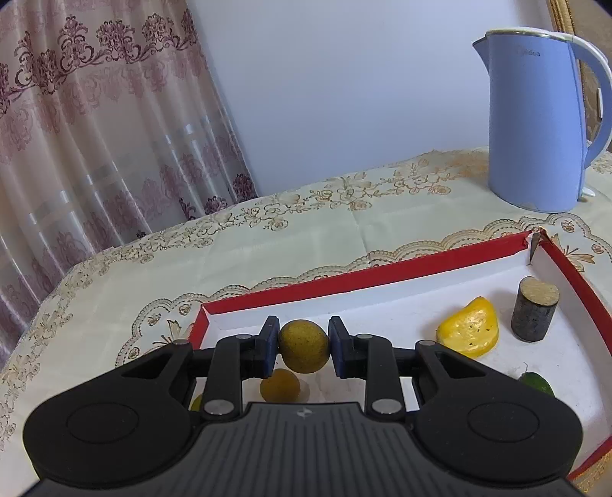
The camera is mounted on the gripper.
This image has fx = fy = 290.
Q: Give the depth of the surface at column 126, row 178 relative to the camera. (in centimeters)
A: 75.4 centimeters
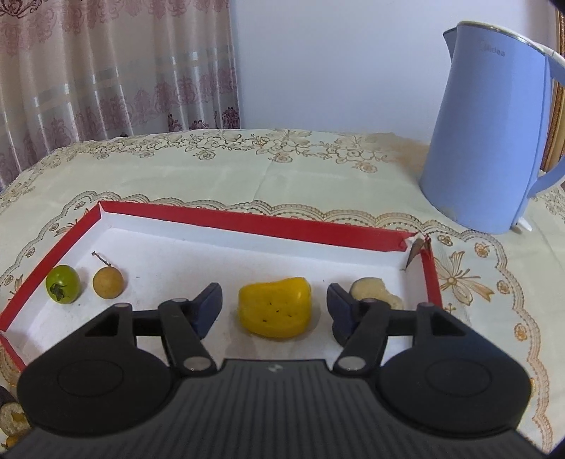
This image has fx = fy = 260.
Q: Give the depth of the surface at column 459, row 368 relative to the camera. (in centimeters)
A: 4.5 centimeters
